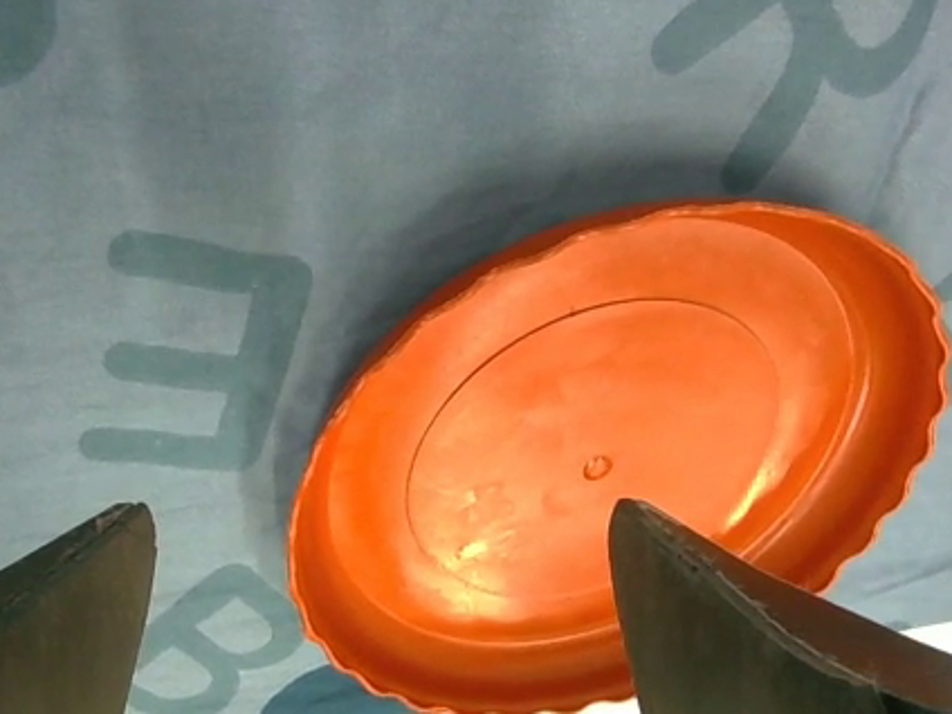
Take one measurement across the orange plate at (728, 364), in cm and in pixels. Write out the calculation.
Real size ~ 17.0 cm
Edges: (305, 618), (920, 278)
Size in pixels = sqrt((920 - 305)**2 + (618 - 278)**2) = 703 px
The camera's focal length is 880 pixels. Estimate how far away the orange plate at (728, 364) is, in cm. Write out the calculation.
Depth = focal length * real size / size in pixels = 880 * 17.0 / 703 = 21.3 cm
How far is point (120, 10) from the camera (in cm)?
14.8
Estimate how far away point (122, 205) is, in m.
0.168
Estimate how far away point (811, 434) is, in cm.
24.9
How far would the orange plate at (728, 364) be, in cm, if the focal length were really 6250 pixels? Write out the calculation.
Depth = focal length * real size / size in pixels = 6250 * 17.0 / 703 = 151.1 cm
